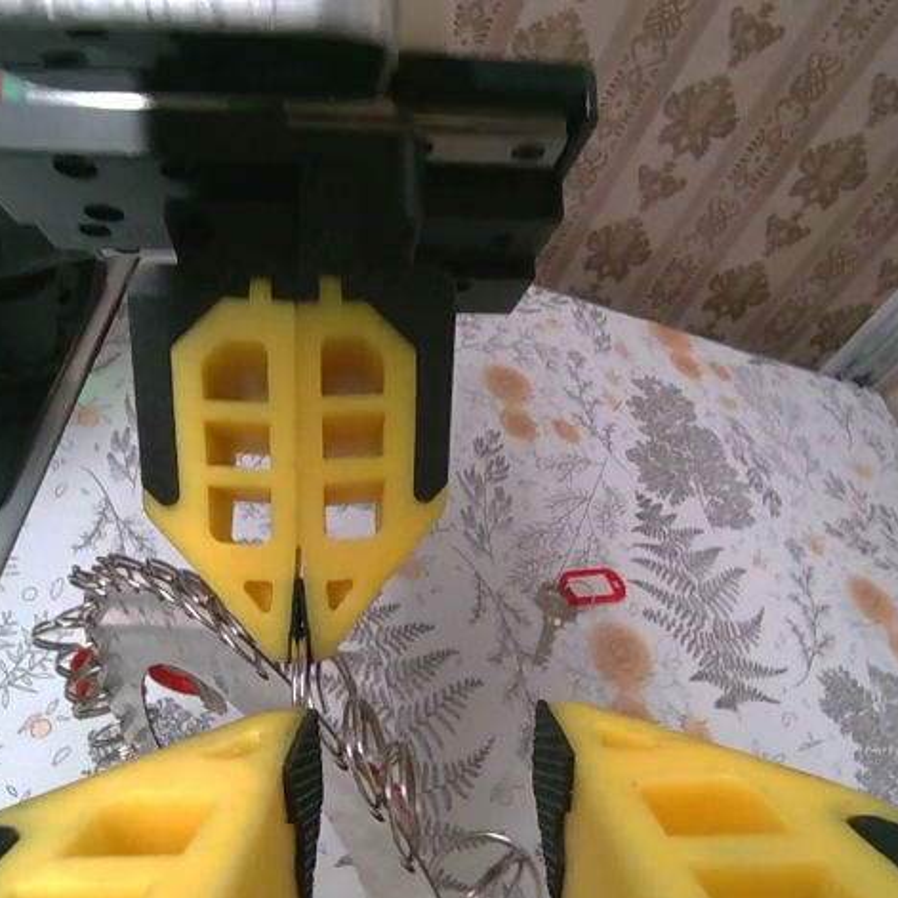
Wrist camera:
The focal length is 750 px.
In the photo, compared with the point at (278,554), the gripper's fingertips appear lower.
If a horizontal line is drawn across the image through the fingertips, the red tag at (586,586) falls above it.
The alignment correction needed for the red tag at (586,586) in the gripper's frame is 10 centimeters right and 18 centimeters down.
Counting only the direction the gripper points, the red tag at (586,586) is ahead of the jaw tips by 30 centimeters.
